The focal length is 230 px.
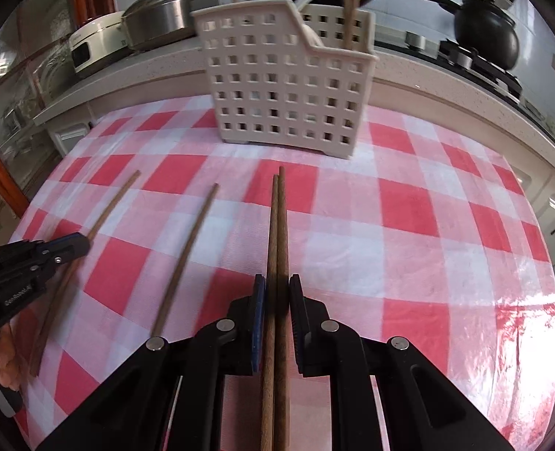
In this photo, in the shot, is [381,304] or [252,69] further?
[252,69]

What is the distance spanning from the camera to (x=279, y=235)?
0.154 meters

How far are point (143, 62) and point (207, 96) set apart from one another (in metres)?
0.142

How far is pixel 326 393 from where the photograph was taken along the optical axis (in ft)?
0.325

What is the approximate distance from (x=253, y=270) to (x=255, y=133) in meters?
0.141

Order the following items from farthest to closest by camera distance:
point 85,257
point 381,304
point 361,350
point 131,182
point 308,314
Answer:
point 131,182 > point 85,257 > point 381,304 > point 308,314 > point 361,350

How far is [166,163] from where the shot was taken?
22.2cm

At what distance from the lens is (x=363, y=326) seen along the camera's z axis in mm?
121

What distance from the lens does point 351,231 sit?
0.532 feet

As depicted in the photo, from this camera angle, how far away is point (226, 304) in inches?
5.22

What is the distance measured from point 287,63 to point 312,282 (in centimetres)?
16.6

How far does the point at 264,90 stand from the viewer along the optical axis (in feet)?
0.567

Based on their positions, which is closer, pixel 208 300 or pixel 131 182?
pixel 208 300

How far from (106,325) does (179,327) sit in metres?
0.065

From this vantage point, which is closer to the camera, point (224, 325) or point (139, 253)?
point (224, 325)

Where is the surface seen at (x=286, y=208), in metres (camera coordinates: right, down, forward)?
(0.007, -0.013, 0.174)

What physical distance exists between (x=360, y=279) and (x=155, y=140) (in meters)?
0.287

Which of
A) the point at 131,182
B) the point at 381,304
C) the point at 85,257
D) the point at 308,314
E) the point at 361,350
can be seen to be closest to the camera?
the point at 361,350

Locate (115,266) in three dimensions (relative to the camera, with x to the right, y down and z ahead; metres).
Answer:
(-0.132, 0.033, 0.148)

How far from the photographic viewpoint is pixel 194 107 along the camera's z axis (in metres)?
0.305

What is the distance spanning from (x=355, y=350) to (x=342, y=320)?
6.6 cm

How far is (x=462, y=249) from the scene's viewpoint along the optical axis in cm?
14.7

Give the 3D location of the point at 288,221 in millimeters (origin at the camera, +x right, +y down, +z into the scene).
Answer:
(8, -3, 169)
